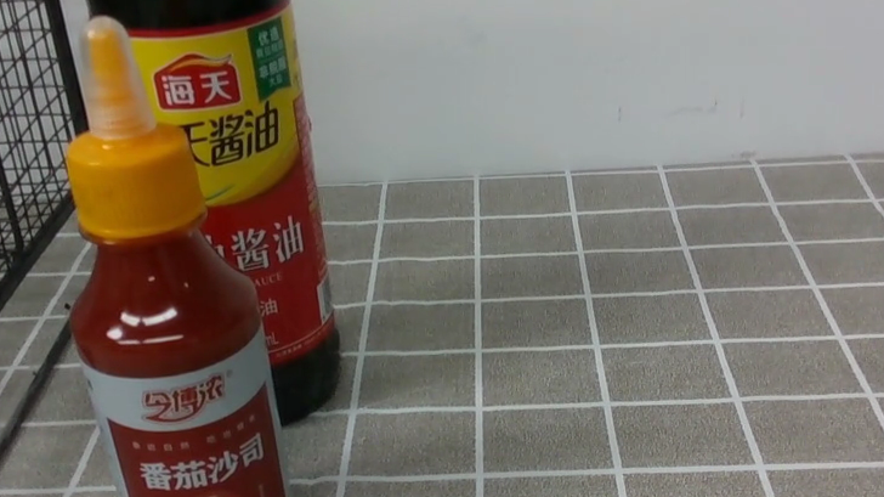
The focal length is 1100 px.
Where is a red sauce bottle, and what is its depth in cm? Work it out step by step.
Pixel: (166, 315)
Opposite edges: (72, 329), (255, 292)
Span in pixels = √((255 − 72)² + (329 − 292)²) = 187 px
Actual span ≈ 4.9 cm
Depth = focal length × actual span / span in pixels = 1100 × 4.9 / 187 = 28.8 cm
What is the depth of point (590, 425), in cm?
41.0
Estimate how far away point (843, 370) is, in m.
0.432
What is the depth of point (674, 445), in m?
0.397
